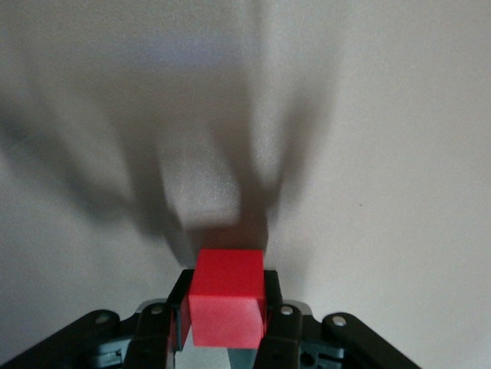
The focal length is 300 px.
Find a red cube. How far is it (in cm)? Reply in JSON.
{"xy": [228, 295], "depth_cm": 13.1}
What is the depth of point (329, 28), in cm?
11.1
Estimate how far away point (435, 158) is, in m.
0.15
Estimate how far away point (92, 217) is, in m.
0.15
